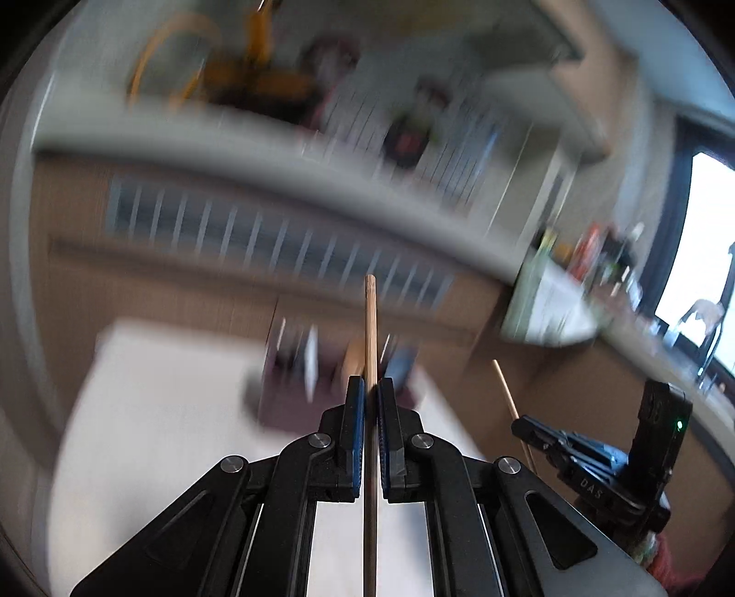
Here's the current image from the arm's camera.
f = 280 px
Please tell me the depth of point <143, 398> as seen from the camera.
Maybe 259mm.
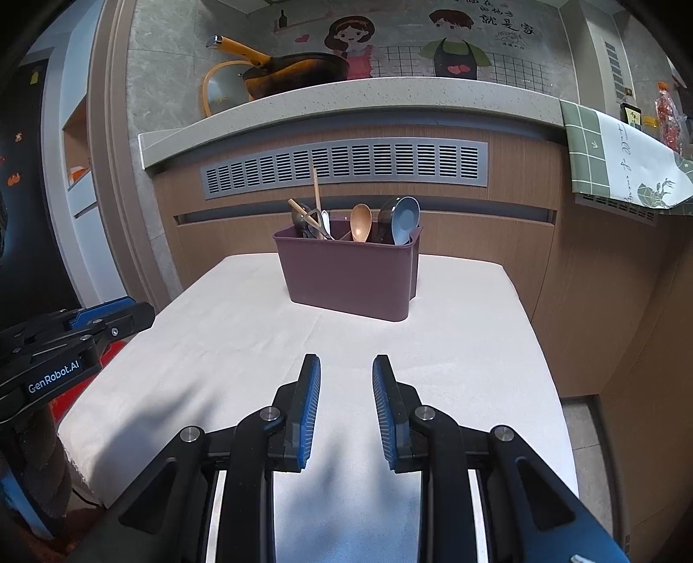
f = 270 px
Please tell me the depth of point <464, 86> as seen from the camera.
Maybe 289mm.
